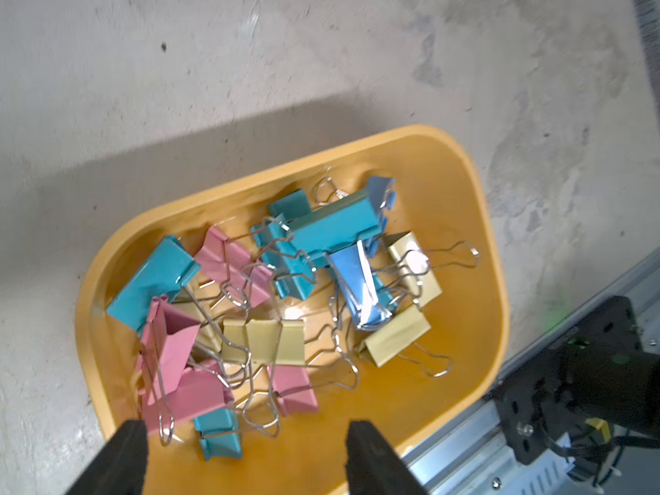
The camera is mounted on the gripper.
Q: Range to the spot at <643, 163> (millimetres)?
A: 472 millimetres
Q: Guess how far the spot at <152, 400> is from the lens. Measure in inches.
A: 7.0 inches
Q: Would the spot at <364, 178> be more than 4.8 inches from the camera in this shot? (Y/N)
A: Y
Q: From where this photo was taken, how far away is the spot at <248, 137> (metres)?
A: 0.228 metres
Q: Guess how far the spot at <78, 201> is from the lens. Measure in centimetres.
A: 17.6 centimetres
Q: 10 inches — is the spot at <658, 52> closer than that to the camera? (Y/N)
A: N
